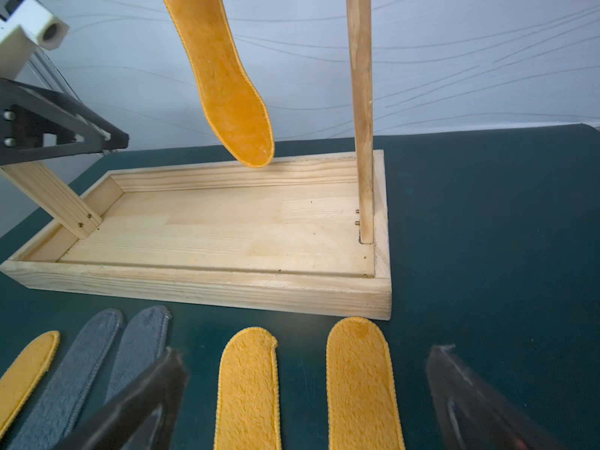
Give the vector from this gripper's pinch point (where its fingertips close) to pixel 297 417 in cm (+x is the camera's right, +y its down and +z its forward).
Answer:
(-0.3, 11.5, 13.7)

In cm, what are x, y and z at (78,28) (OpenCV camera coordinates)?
(-49.9, -41.2, 56.5)

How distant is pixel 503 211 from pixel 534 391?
21.8 centimetres

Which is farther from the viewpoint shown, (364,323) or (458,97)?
(458,97)

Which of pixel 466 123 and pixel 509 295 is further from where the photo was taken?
pixel 466 123

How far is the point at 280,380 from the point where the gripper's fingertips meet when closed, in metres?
0.189

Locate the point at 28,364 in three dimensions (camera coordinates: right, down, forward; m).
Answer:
(-0.334, 0.160, 0.319)

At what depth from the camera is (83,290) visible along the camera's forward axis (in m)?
0.380

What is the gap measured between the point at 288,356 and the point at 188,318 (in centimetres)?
14.4

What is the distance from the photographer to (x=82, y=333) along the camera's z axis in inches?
13.24

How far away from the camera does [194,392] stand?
26.4 cm

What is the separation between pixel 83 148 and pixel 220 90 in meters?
0.149

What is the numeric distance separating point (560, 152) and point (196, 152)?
0.741m

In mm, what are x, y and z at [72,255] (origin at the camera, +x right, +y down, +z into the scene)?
(-399, 49, 450)

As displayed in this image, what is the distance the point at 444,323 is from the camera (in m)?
0.265

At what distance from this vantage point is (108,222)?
49.8 centimetres

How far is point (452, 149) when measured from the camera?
468mm

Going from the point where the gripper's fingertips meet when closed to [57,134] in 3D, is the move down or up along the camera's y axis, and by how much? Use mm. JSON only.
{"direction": "up", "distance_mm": 134}

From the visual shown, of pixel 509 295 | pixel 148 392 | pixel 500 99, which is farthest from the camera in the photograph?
pixel 500 99

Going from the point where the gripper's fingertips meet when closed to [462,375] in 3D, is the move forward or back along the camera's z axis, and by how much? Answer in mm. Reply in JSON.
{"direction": "back", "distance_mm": 20}

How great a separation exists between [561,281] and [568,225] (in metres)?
0.092

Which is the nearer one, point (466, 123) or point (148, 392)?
point (148, 392)

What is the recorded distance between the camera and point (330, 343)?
26.9 centimetres

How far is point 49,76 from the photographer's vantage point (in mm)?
642

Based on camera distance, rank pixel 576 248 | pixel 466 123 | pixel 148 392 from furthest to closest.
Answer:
pixel 466 123 > pixel 576 248 > pixel 148 392

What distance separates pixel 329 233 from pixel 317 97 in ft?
1.004

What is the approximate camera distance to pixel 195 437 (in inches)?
9.39
